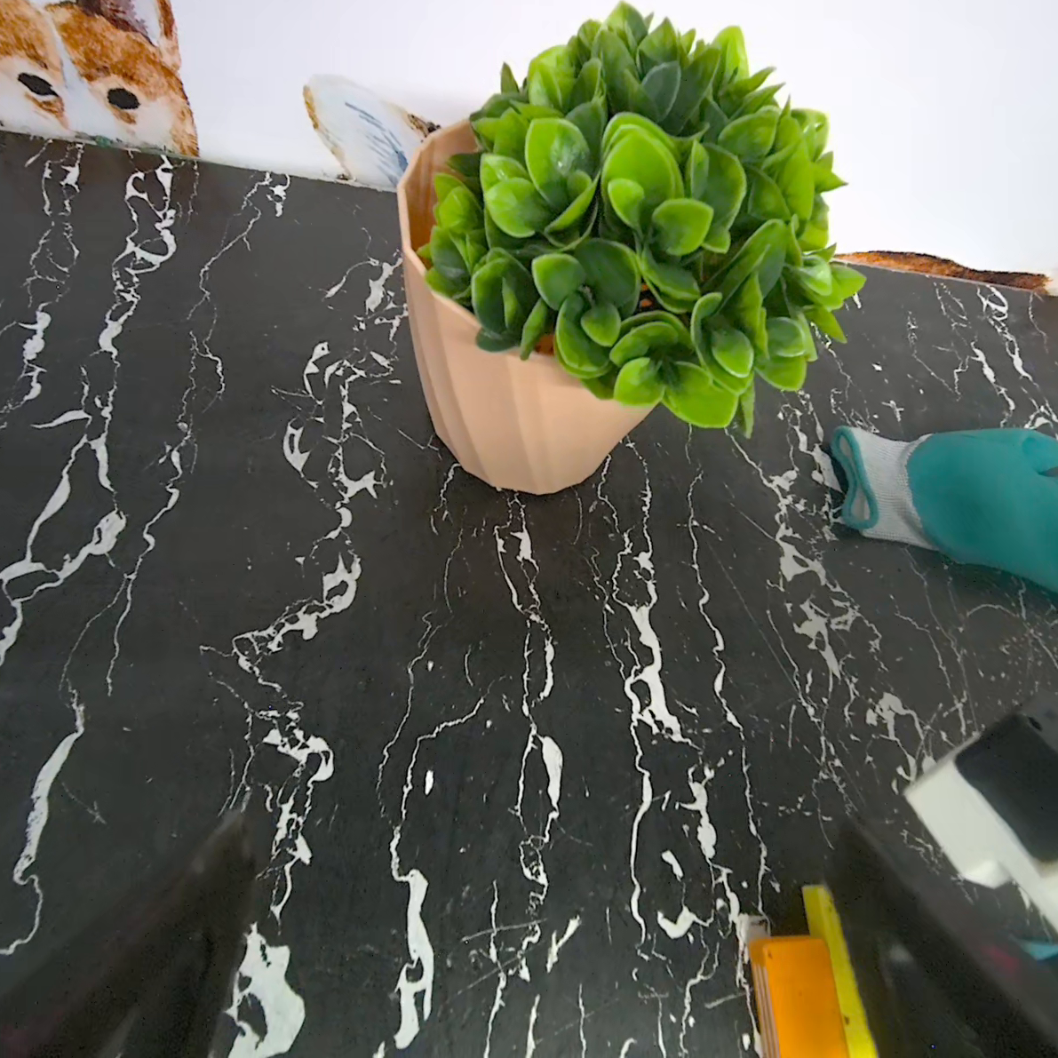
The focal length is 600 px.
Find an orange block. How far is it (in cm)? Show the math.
Pixel: (801, 982)
Edges: (757, 1004), (836, 993)
Apparent size = √((836 − 757)² + (1004 − 993)²) = 80 px
Real size ≈ 3.0 cm
Depth = focal length × real size / apparent size = 600 × 3.0 / 80 = 22.5 cm
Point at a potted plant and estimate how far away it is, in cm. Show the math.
Pixel: (624, 271)
Edges: (563, 45), (671, 410)
Apparent size = √((671 − 563)² + (410 − 45)²) = 381 px
Real size ≈ 12.2 cm
Depth = focal length × real size / apparent size = 600 × 12.2 / 381 = 19.2 cm
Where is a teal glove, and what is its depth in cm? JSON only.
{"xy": [961, 493], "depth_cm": 35.1}
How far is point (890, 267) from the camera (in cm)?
49.9
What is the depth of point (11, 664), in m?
0.239
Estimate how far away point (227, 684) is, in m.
0.252
